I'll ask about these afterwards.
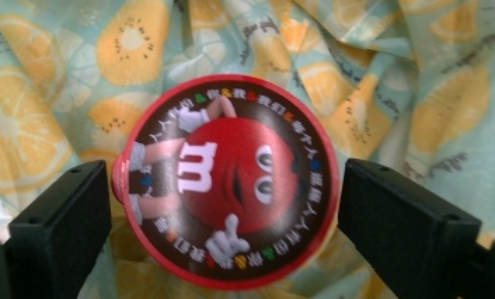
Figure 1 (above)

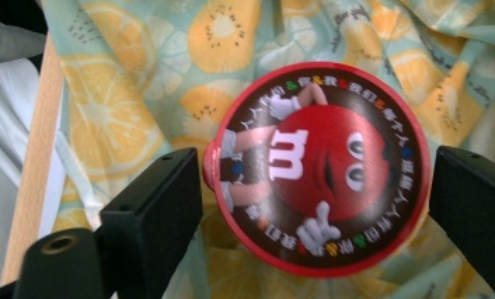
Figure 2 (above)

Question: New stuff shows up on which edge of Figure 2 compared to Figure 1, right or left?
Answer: Left.

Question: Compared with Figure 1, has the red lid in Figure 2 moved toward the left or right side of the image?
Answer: Right.

